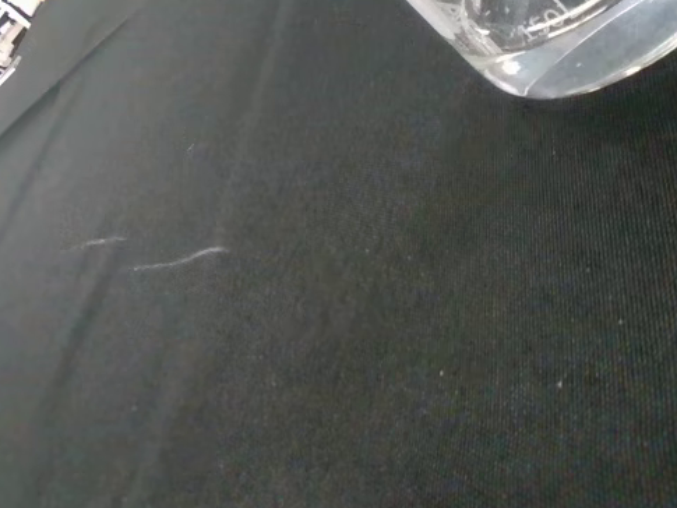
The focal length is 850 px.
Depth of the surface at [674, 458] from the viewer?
~112 millimeters
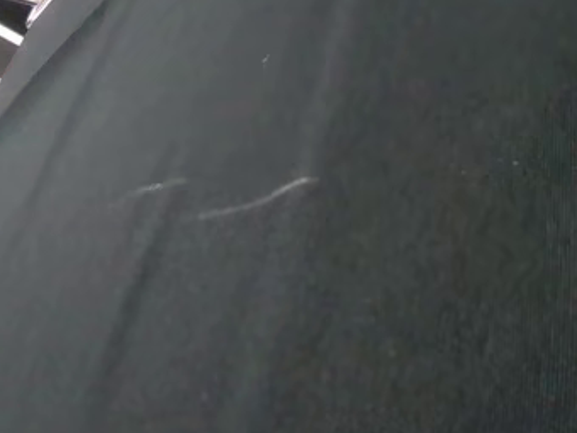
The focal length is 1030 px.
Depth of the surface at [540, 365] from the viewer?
~134 millimeters
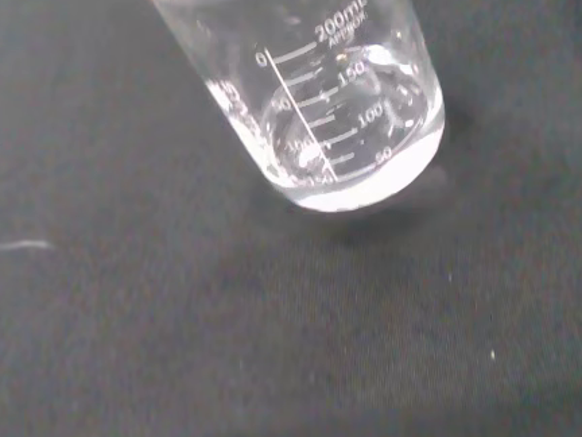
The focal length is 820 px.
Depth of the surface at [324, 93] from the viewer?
~230 millimeters
